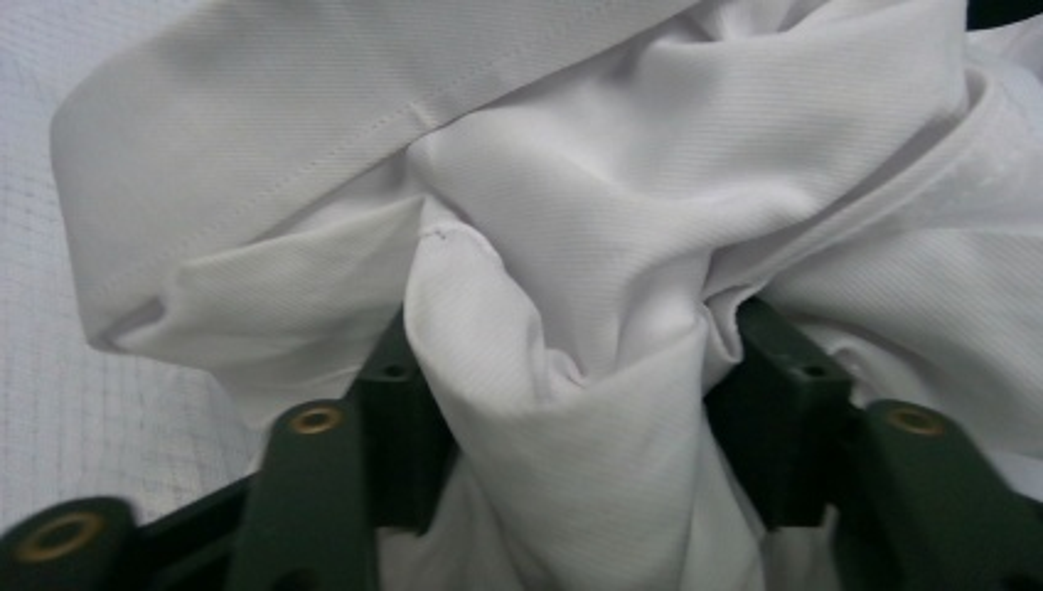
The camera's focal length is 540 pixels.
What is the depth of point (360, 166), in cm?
8.7
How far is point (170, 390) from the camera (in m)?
0.141
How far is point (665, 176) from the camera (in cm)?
7.9
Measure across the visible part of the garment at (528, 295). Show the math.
Actual size ~ 15.3 cm
Edge pixels: (79, 295), (1031, 295)
Apparent size = 1031 - 79 = 952 px
